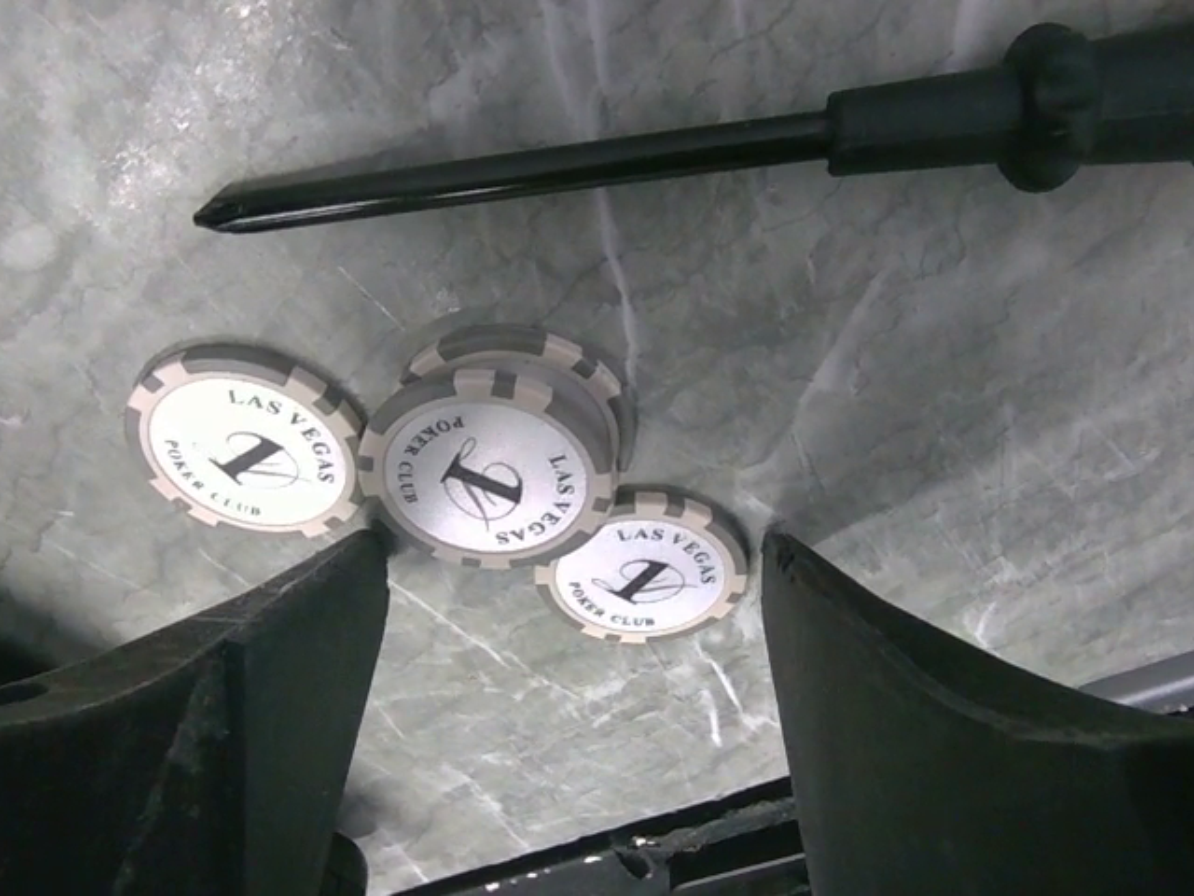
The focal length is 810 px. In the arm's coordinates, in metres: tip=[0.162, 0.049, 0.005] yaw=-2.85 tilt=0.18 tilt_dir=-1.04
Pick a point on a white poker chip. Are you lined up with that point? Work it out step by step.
White poker chip: at (241, 428)
Going straight down, the gripper lands at: (569, 546)
Gap right in the picture ≈ -0.052 m
Gap up in the picture ≈ 0.028 m
Picture right, in the arm's axes = (cos(yaw), sin(yaw)) = (cos(-2.85), sin(-2.85)) = (-0.958, -0.287)
Picture up, in the arm's axes = (-sin(yaw), cos(yaw)) = (0.287, -0.958)
Move = gap right · picture right + gap up · picture up = -0.052 · (-0.958, -0.287) + 0.028 · (0.287, -0.958) = (0.058, -0.012) m
Goal = tip + move = (0.162, 0.049) + (0.058, -0.012) = (0.220, 0.037) m
Distance to move = √(0.058² + (-0.012)²) = 0.059 m
Lined up (within 0.02 m)? 0.059 ≥ 0.02, so no
